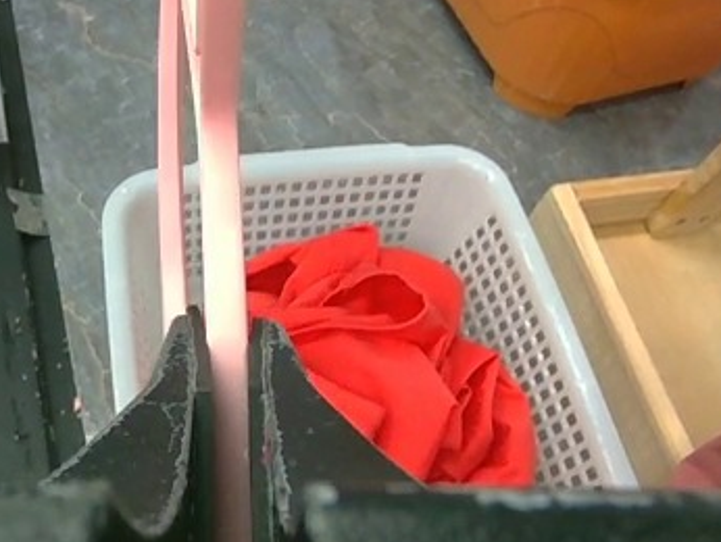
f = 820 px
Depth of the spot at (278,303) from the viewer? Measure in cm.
51.3 centimeters
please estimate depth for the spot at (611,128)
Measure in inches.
29.2 inches
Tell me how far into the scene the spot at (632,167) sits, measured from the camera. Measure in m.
0.724 meters
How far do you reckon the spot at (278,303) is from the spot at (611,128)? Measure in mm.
382 millimeters
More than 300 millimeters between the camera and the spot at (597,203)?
yep
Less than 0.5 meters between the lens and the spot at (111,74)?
nope
